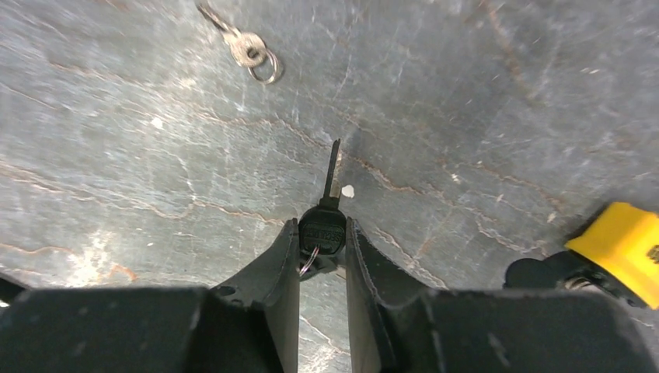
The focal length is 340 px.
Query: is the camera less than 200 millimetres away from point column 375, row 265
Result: Yes.
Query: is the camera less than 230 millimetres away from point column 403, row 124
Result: Yes.
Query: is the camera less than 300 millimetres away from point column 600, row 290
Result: Yes.
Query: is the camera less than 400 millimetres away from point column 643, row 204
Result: Yes.
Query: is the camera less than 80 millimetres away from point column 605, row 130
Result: No.
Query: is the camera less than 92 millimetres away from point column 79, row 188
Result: No.
